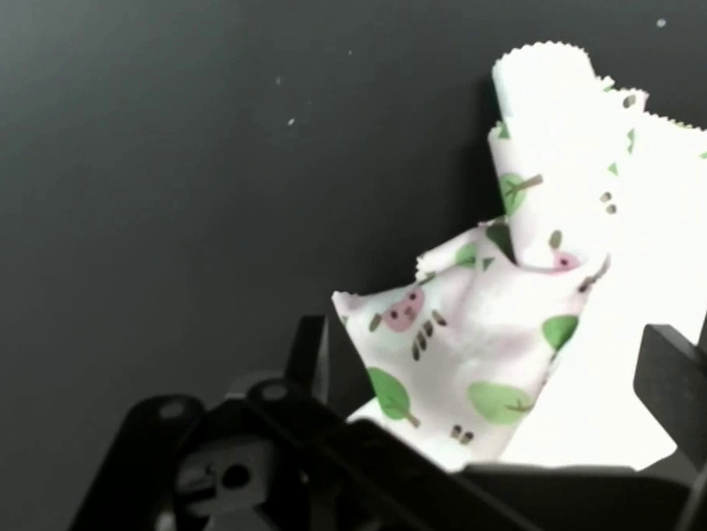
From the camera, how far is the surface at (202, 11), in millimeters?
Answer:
180 millimeters
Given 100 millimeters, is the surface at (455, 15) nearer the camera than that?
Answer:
nope
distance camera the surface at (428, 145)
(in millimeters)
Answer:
194 millimeters
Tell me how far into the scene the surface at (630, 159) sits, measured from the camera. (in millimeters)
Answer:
189 millimeters
